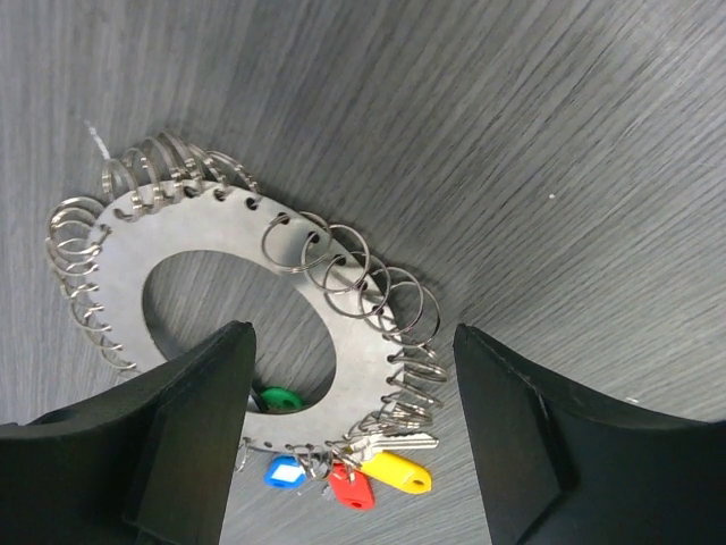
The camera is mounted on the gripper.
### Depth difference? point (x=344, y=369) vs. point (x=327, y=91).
Approx. 2.4in.

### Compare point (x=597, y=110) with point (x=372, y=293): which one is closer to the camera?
Point (x=597, y=110).

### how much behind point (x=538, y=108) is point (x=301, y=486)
Approx. 6.5in.

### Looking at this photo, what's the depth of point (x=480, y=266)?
Approx. 5.4in.

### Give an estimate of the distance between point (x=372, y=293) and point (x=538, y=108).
Approx. 3.1in.

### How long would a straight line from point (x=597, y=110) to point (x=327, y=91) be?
Approx. 2.6in.

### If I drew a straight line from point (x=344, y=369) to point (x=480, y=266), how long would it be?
Approx. 2.8in.

